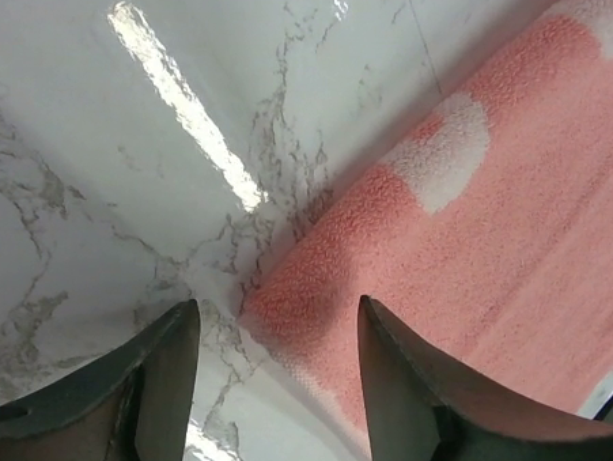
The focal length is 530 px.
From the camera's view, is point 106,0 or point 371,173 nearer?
point 106,0

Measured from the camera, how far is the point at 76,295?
130 mm

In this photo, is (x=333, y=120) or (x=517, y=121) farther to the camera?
(x=517, y=121)

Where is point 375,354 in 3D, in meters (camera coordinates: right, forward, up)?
(0.015, 0.120, -0.028)

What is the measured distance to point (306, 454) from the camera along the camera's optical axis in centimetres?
20.4

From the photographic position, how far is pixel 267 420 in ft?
0.606

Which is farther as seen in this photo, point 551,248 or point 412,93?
point 551,248

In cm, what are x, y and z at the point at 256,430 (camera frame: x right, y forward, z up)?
(-1.8, 18.3, -7.0)

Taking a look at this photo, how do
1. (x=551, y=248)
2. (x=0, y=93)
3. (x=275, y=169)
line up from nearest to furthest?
1. (x=0, y=93)
2. (x=275, y=169)
3. (x=551, y=248)

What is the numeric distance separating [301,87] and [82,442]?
0.110m

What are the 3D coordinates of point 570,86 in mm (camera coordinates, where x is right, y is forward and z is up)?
(91, 188, 50)

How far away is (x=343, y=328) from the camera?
6.72 inches

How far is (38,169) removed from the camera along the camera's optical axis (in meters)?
0.115

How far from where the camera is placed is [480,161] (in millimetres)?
177

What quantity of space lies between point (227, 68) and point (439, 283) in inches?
4.36

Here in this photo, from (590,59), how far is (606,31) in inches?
0.40

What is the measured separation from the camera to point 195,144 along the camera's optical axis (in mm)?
135

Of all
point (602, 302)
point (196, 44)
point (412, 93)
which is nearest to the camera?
point (196, 44)

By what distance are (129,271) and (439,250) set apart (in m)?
0.106

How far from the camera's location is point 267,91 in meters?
0.142

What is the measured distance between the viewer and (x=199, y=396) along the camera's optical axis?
16.3 centimetres

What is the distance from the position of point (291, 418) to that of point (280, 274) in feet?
0.214

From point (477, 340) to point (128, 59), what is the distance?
6.96 inches
